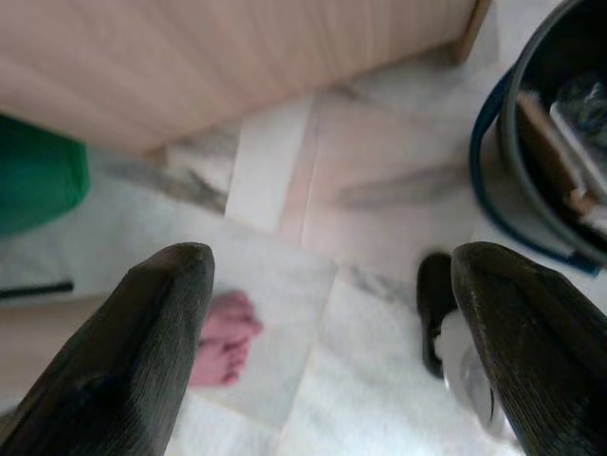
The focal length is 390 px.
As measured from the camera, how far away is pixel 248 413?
0.68 meters

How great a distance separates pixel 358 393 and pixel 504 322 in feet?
2.01

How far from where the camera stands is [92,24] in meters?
0.34

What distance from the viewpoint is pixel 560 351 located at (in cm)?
6.2

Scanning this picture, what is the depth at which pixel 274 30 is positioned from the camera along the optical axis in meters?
0.42

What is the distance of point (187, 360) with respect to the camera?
0.279 feet

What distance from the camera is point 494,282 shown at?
0.260ft

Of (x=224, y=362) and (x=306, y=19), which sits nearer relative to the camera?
(x=306, y=19)

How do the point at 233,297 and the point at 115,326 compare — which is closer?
the point at 115,326

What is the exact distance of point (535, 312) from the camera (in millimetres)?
67

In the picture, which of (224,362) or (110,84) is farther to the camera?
(224,362)

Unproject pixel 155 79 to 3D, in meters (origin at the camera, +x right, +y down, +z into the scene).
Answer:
(-0.178, -0.172, 0.447)

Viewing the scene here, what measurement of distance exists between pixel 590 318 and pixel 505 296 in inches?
0.57

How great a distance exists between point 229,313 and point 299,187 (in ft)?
0.83

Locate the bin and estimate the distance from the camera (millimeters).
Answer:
(512, 123), 387 millimeters

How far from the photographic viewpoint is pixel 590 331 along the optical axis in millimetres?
61

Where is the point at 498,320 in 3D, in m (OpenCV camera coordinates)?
(0.039, 0.019, 0.078)

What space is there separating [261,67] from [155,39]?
5.91 inches
